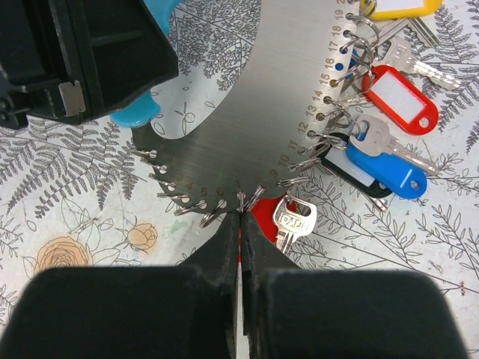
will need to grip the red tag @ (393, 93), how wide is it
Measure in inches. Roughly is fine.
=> about 1 inch
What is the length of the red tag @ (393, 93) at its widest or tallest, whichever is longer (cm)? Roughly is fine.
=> about 4 centimetres
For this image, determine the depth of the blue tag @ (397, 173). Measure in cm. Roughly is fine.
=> about 16 centimetres
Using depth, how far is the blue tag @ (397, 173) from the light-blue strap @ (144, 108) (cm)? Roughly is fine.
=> about 14 centimetres
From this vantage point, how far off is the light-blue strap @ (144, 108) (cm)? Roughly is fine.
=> about 14 centimetres
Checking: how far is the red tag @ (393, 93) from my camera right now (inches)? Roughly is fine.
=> about 7 inches
